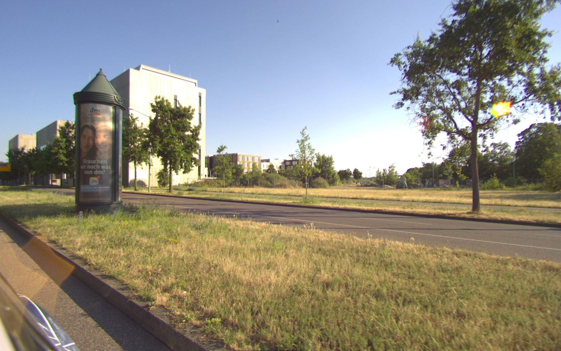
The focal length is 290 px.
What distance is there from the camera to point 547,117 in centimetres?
1325

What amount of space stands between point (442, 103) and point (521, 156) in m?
72.7

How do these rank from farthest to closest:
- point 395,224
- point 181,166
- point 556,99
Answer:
1. point 181,166
2. point 556,99
3. point 395,224

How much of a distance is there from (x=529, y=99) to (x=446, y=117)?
3225mm

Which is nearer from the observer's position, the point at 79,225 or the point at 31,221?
the point at 79,225

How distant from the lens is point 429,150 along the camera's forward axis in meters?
18.4

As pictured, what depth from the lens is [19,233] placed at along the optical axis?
8088 millimetres

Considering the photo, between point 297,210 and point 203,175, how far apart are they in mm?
57706

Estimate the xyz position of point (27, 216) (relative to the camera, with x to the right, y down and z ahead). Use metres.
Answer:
(-8.64, 1.40, 10.12)

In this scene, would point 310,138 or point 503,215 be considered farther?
point 310,138

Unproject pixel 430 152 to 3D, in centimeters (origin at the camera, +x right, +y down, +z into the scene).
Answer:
(976, -135, 1848)

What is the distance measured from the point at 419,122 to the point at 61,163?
213 ft

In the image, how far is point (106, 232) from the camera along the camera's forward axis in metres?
10.5

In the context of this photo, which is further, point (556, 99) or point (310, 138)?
point (310, 138)

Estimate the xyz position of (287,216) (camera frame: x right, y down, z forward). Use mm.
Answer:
(484, 1844, 13035)

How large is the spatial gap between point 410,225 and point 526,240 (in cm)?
338

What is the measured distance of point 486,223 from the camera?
11.9 meters

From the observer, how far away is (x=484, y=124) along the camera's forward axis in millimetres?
13723

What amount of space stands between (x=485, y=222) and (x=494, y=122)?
5760 mm

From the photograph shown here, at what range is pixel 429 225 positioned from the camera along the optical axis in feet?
34.3

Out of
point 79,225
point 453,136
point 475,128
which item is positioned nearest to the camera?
point 79,225

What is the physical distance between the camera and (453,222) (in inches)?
474

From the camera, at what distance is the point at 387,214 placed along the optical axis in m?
15.3
